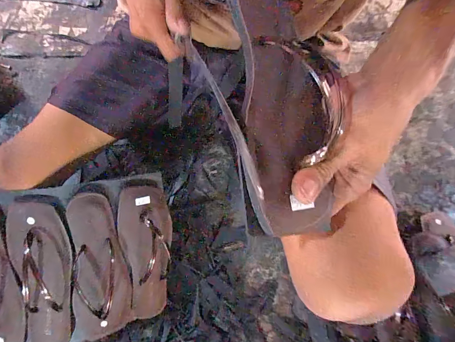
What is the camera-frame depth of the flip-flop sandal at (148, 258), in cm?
50.5
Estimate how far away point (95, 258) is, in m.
0.452
